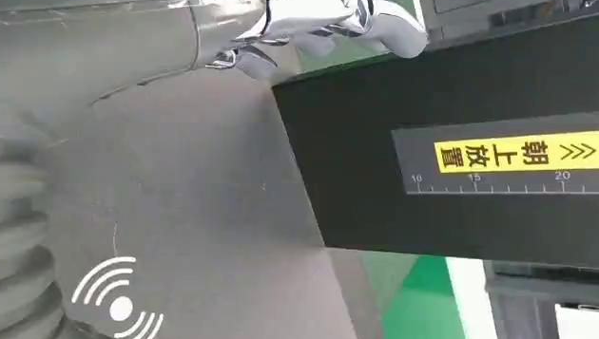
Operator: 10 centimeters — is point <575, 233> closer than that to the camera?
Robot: No
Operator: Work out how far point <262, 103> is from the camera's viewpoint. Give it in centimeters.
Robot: 30.1 centimeters
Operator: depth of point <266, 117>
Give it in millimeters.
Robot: 302 millimeters
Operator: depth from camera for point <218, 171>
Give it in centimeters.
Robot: 26.5 centimeters
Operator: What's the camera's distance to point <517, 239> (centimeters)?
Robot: 24.0 centimeters
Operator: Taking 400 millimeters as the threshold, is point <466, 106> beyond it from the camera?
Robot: No
